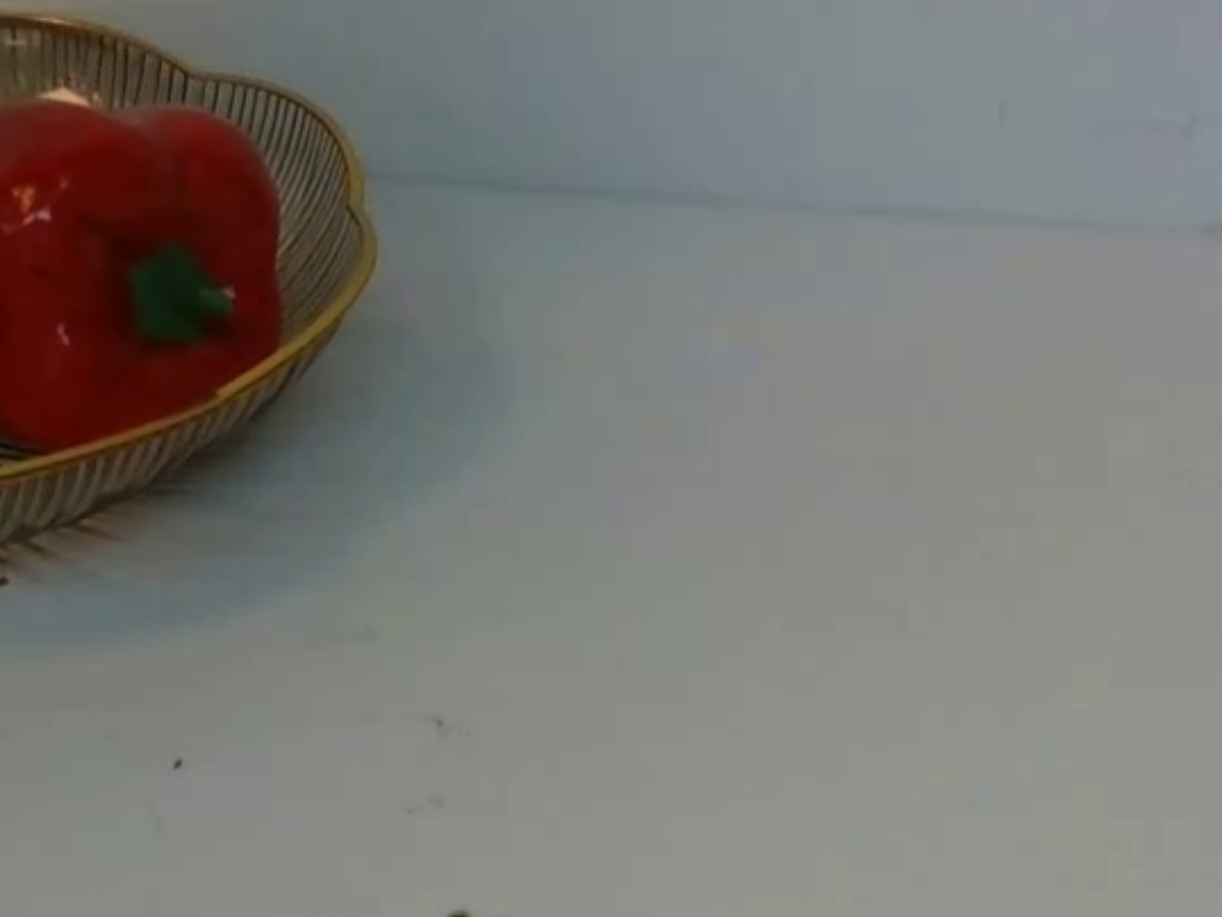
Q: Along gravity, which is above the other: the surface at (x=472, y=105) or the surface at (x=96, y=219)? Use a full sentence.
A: Of the surface at (x=472, y=105) and the surface at (x=96, y=219), the surface at (x=96, y=219) is higher.
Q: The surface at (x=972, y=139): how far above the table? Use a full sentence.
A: Relative to the table, the height of the surface at (x=972, y=139) is 0.9 inches.
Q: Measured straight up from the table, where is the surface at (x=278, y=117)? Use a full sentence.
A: The surface at (x=278, y=117) is 1.6 inches above the table.
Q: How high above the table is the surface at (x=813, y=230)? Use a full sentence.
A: Relative to the table, the height of the surface at (x=813, y=230) is 0.0 inches.
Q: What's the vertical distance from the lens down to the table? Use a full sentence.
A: The lens's height over the table is 9.6 inches.
